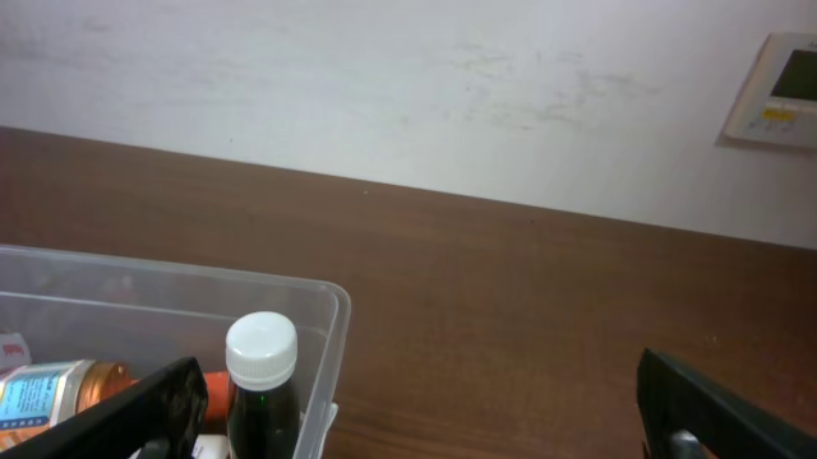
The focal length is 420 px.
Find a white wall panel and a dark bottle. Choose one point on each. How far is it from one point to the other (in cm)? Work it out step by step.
White wall panel: at (779, 87), depth ~ 48.7 cm
Dark bottle: at (262, 381), depth ~ 17.4 cm
Difference across the image ~ 55.6 cm
Depth difference = 48.7 - 17.4 = 31.3 cm
Straight-line distance = sqrt(difference across the image**2 + depth difference**2) = sqrt(55.6**2 + 31.3**2) = 63.8 cm
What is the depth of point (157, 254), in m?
0.417
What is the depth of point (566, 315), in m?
0.398
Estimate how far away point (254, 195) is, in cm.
55.2
